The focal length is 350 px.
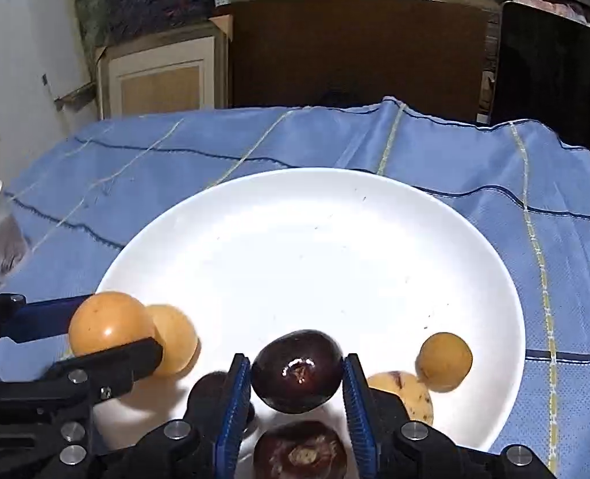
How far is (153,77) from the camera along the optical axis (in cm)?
119.4

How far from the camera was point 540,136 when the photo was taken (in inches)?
13.75

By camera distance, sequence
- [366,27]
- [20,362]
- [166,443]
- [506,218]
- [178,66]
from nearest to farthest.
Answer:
[166,443], [20,362], [506,218], [366,27], [178,66]

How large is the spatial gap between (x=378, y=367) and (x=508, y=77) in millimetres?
1028

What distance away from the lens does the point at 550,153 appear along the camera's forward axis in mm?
344

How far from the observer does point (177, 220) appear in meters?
0.260

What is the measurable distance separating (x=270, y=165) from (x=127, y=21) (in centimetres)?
142.6

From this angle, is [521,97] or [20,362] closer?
[20,362]

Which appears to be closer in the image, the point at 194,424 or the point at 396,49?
the point at 194,424

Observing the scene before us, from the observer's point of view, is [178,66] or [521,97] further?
[178,66]

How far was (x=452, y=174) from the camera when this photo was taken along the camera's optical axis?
0.327 meters

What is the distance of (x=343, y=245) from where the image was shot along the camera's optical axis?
0.259 meters

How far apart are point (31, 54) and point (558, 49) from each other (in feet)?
5.898

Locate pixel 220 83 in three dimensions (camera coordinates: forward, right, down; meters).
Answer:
(1.137, -0.257, -0.550)

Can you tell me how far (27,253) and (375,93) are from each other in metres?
1.065

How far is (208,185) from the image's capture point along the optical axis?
352 mm

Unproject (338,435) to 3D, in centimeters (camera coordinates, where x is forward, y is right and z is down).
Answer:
(14.1, 2.0, 8.8)

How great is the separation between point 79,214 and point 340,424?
345 mm

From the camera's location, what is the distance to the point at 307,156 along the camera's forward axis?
0.376 m

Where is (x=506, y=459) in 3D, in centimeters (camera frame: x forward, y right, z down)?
(5.6, 4.7, 4.7)

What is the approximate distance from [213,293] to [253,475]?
5.06 inches

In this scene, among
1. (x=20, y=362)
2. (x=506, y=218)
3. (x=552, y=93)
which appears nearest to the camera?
(x=20, y=362)

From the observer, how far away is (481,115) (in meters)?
0.999
